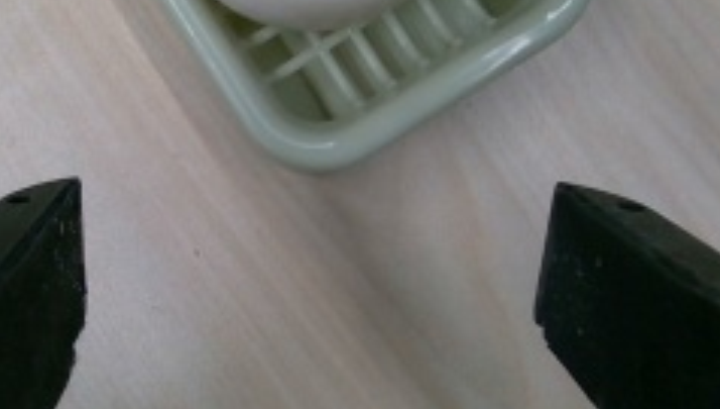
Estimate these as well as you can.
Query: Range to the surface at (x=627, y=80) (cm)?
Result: 17.7
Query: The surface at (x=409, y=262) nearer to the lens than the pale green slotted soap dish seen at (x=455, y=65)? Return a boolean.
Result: False
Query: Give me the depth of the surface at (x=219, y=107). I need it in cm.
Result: 16.7
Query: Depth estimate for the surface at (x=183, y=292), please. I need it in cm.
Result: 17.1
